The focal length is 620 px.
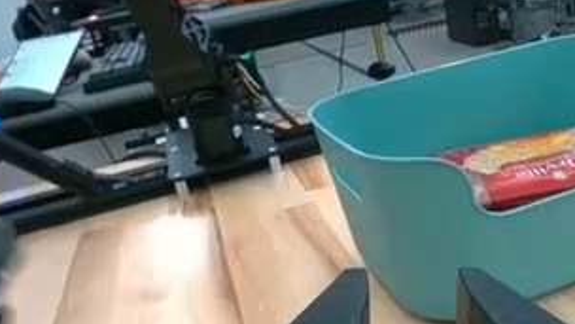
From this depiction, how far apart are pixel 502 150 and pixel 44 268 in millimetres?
430

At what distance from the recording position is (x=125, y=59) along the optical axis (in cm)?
110.4

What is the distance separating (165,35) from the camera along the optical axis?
632mm

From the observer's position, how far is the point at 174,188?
71.6 centimetres

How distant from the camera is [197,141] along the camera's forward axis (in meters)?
0.72

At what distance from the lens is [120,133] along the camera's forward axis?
0.98 m

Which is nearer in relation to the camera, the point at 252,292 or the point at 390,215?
the point at 390,215

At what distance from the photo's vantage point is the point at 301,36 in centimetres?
104.1

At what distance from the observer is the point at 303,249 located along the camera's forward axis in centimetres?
51.3

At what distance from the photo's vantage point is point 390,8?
3.447ft

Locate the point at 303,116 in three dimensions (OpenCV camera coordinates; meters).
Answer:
(0.026, -0.064, 0.883)

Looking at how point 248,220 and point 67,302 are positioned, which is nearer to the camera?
point 67,302

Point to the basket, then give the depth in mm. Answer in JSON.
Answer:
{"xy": [555, 251], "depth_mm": 345}

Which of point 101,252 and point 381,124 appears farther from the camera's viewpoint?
point 101,252

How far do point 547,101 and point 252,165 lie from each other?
338 mm

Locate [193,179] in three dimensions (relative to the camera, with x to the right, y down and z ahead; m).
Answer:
(-0.102, 0.020, 0.701)

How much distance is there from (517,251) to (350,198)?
118mm

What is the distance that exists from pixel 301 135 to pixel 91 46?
680 millimetres
